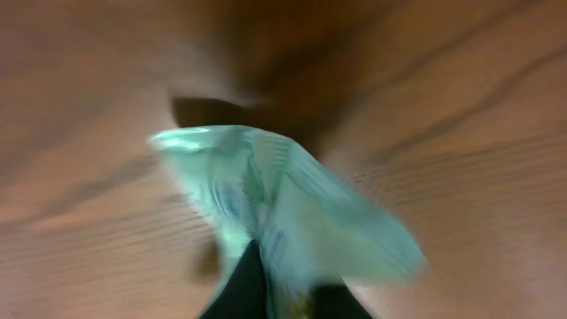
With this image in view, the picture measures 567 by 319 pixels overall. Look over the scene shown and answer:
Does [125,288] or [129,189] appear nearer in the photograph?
[129,189]

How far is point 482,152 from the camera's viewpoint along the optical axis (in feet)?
0.318

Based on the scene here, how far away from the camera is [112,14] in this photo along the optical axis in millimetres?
75

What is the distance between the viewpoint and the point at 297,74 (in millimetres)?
83

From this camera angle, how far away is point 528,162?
9.9cm

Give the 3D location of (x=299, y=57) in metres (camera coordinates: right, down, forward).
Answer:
(0.005, -0.028, 0.080)

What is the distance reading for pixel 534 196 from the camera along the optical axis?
0.107 metres

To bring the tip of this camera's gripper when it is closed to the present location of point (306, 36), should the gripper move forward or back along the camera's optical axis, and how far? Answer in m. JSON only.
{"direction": "back", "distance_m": 0.018}

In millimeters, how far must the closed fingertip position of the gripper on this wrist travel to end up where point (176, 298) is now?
84

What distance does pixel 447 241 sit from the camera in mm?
121

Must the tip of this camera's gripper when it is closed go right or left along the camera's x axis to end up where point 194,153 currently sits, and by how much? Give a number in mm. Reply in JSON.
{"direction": "left", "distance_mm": 29}

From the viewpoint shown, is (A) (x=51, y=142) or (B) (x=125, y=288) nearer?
(A) (x=51, y=142)

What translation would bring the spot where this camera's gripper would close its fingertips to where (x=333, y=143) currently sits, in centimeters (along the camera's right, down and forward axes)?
(1.8, -4.0, 0.1)

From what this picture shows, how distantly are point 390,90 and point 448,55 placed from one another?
1.8 cm

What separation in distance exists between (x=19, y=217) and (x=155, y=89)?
8.8 cm

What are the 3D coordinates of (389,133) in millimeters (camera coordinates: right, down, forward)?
(35, -8, 93)

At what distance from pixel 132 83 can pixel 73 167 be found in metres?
0.043

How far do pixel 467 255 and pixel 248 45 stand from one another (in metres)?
0.127

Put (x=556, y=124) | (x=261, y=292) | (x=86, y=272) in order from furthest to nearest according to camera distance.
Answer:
(x=86, y=272) > (x=556, y=124) > (x=261, y=292)

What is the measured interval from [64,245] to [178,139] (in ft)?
0.270

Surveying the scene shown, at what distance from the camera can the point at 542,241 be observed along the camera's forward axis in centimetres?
12.1

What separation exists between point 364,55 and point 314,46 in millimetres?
14

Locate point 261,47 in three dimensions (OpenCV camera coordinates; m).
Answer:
(-0.005, -0.030, 0.079)

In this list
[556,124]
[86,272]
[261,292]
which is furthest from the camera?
[86,272]

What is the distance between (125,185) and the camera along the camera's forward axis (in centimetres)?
10.6

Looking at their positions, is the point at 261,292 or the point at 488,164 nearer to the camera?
the point at 261,292

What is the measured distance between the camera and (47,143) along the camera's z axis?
97 mm
